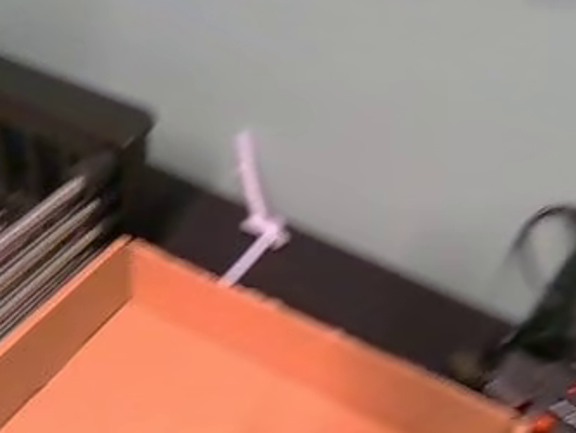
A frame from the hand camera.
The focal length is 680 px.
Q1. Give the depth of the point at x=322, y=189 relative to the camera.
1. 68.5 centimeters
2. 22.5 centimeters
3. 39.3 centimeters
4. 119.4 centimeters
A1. 3

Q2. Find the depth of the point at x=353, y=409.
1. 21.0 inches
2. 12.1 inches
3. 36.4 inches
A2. 2

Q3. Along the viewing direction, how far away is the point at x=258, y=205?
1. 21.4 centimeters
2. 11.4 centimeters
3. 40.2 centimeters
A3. 3

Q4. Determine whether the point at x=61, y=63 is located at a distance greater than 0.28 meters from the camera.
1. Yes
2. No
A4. 1

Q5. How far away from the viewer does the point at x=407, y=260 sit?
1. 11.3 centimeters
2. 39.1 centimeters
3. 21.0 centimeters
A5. 2

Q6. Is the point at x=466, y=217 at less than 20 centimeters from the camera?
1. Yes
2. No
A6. 2

